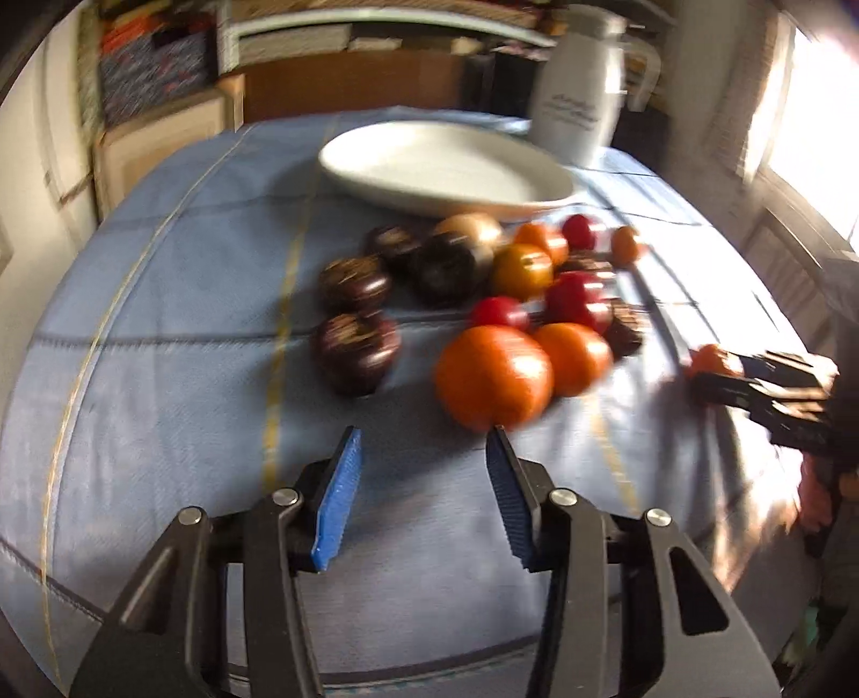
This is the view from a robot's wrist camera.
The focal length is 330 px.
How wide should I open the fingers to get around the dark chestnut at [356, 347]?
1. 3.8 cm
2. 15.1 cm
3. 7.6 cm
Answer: 1
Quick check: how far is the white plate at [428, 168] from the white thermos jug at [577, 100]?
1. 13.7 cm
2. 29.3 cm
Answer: 2
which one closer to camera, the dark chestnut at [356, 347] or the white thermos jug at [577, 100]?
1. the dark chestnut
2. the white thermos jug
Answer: 1
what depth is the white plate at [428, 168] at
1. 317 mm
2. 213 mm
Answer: 1
